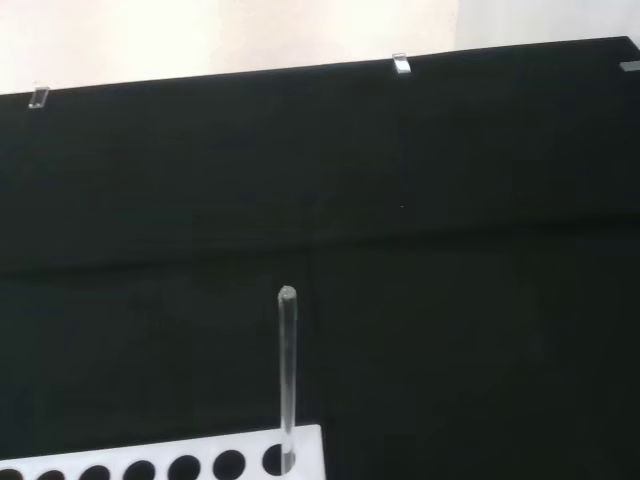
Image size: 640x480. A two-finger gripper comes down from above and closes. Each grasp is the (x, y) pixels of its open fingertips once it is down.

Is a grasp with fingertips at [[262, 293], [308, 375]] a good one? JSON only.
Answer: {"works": true}

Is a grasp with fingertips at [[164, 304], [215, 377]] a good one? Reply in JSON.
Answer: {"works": false, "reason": "misses"}

